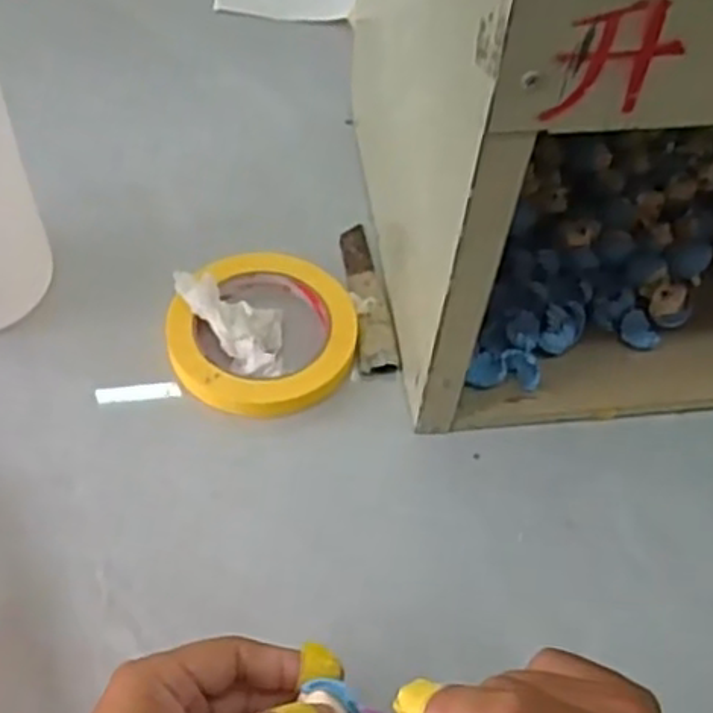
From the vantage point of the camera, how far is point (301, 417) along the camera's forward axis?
0.51 m

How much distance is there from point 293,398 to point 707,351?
0.24 meters

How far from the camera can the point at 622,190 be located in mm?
585

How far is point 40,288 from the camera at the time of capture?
536 mm

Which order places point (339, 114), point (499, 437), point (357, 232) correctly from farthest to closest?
point (339, 114) > point (357, 232) > point (499, 437)

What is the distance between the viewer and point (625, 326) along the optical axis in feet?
1.75

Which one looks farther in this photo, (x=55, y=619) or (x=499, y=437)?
(x=499, y=437)

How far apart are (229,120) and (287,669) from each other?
39.6cm

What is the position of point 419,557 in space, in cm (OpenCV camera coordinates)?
(3.2, 10.2, 45.9)

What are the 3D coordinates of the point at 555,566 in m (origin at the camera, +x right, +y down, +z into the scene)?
(0.101, 0.107, 0.463)

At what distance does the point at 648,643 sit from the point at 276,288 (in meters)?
0.29

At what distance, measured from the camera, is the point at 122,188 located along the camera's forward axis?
58.9 cm

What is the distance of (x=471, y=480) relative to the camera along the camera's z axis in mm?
488

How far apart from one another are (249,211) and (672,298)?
265mm

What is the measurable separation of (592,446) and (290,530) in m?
0.17

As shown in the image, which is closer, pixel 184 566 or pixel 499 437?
pixel 184 566

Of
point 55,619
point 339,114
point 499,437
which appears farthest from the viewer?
point 339,114

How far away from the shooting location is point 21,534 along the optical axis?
0.46 meters

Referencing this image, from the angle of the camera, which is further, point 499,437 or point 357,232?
point 357,232

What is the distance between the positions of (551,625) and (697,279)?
24.0 centimetres

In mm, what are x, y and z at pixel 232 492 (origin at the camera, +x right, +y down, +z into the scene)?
(-66, 72, 481)

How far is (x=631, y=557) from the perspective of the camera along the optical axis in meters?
0.47

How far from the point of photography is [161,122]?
0.63m
